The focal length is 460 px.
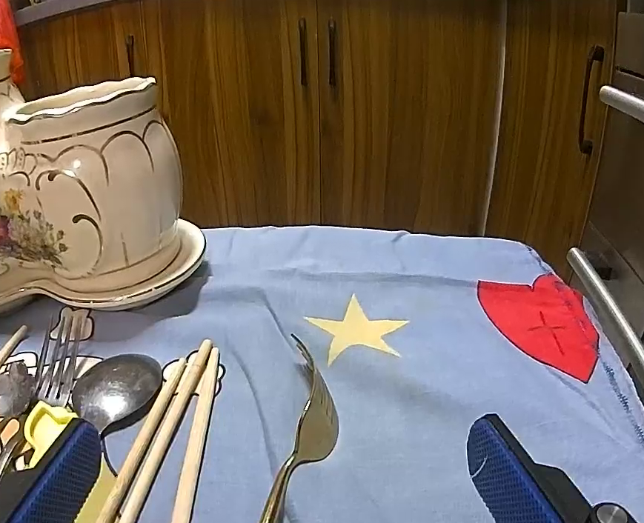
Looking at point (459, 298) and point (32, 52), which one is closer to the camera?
point (459, 298)

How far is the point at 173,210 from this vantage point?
0.224 meters

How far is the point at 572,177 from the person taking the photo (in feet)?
1.933

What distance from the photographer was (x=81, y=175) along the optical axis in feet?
0.583

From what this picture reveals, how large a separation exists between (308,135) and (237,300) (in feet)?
2.702

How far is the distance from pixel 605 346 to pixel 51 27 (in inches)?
47.77

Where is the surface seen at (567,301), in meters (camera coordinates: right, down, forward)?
(0.144, 0.020, 0.239)

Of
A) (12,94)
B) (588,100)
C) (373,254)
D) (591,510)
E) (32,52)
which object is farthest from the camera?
(32,52)

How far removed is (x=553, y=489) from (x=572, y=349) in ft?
0.502

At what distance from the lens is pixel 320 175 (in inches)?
41.40

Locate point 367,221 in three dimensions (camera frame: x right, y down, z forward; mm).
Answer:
(110, -96, 1102)

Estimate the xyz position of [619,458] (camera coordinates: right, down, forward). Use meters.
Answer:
(0.125, 0.077, 0.146)

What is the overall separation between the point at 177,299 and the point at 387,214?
0.892 m

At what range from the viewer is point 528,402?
17.7 centimetres

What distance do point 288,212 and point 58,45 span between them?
72.8cm

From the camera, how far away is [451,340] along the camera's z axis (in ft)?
0.698

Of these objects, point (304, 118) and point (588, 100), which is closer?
point (588, 100)

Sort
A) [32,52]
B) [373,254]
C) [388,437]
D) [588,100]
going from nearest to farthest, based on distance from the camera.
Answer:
[388,437] < [373,254] < [588,100] < [32,52]

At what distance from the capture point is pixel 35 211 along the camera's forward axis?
18.2 cm

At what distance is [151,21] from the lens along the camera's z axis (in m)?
0.875

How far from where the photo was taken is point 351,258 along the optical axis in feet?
0.905

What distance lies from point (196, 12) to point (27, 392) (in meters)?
0.932

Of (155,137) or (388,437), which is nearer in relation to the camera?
(388,437)
